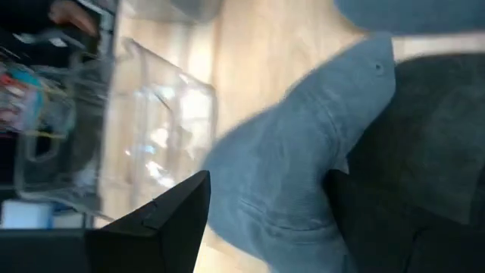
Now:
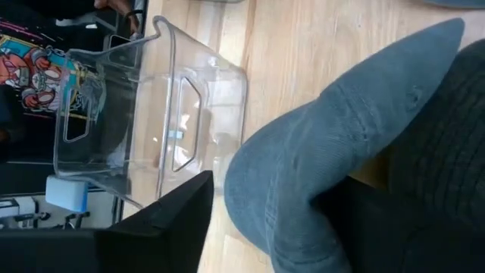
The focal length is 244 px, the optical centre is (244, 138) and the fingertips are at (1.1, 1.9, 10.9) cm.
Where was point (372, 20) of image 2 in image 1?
[320, 43]
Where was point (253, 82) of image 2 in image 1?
[221, 98]
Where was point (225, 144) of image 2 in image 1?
[198, 157]
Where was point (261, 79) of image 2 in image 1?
[229, 94]
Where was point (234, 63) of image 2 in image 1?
[203, 81]
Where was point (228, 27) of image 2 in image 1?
[196, 48]
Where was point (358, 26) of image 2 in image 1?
[309, 48]
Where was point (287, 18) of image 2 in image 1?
[249, 40]
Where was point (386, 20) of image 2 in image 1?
[330, 42]
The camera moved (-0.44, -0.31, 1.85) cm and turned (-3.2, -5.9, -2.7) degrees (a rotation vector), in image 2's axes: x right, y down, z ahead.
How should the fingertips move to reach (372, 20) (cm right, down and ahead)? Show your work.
Same point in image 1: (320, 43)
Lens distortion: small
Corrected for the turn = (320, 43) rotated by (3.2, 5.9, 2.7) degrees = (356, 27)
Disparity in x = 356 - 372 = -16 px
Pixels from centre = 356 - 244 = 112 px
Depth = (focal length · move right - pixels from centre · move ahead) / disparity = (244 · (-0.44) - 112 · 1.85) / (-16) = (-107.36 - 207.2) / (-16) = -314.56 / (-16) = 19.7 cm
Right of the camera = (x - centre x) · depth / focal length = (372 - 244) · 19.7 / 244 = 10.3 cm
Down from the camera = (y - centre y) · depth / focal length = (20 - 138) · 19.7 / 244 = -9.5 cm
Offset = (right, down, depth) - fingertips = (10.3, -9.5, 19.7) - (1.1, 1.9, 10.9) = (9.2, -11.4, 8.8) cm
Between the fingers? no
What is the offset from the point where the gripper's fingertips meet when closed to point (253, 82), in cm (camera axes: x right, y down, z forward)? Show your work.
Same point in image 1: (221, 98)
Lens distortion: small
Corrected for the turn = (221, 98) rotated by (3.2, 5.9, 2.7) degrees = (248, 84)
Disparity in x = 248 - 253 = -5 px, too small to triangulate
Depth ≈ 26.6 cm
Right of the camera = (x - centre x) · depth / focal length = (253 - 244) · 26.6 / 244 = 1.0 cm
Down from the camera = (y - centre y) · depth / focal length = (82 - 138) · 26.6 / 244 = -6.1 cm
Offset = (right, down, depth) - fingertips = (1.0, -6.1, 26.6) - (1.1, 1.9, 10.9) = (-0.1, -8.0, 15.7) cm
Between the fingers? no
